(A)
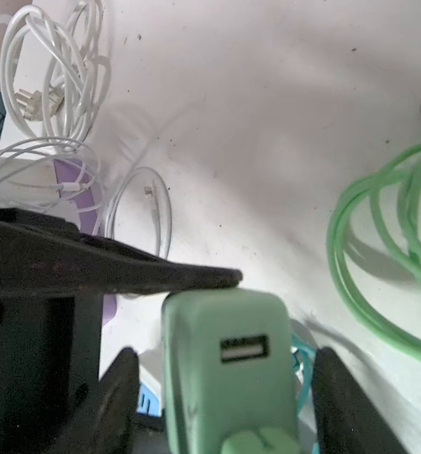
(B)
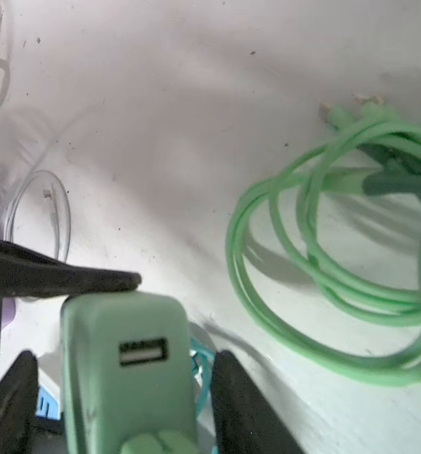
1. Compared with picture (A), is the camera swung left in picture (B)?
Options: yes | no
no
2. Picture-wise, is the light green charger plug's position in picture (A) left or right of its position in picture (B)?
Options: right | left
right
